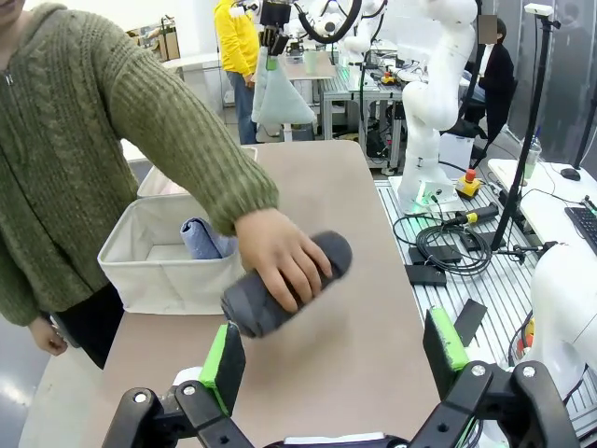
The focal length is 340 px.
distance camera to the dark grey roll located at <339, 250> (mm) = 490
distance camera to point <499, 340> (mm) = 680
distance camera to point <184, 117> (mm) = 475
